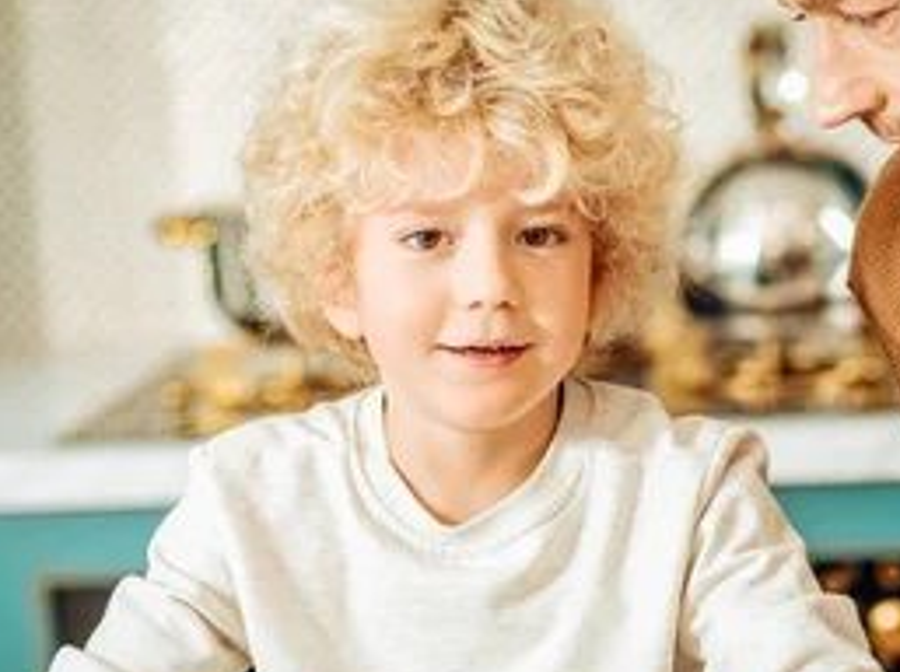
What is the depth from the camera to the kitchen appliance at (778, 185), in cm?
287.9
